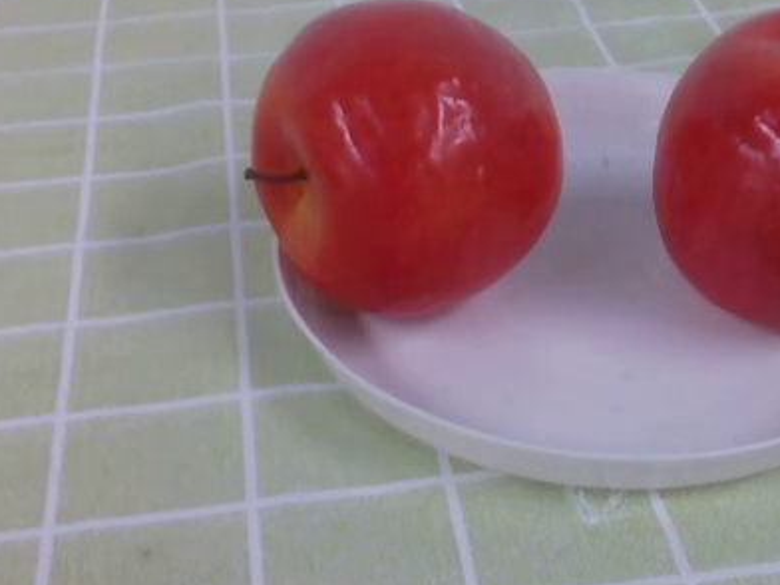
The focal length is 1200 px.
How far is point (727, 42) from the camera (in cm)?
30.2
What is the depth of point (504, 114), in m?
0.290
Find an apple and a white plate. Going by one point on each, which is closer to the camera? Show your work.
Apple: at (404, 174), depth: about 28.2 cm
White plate: at (585, 373), depth: about 31.9 cm
Comparison: 28.2 < 31.9
Closer: apple
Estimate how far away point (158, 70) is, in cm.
45.3
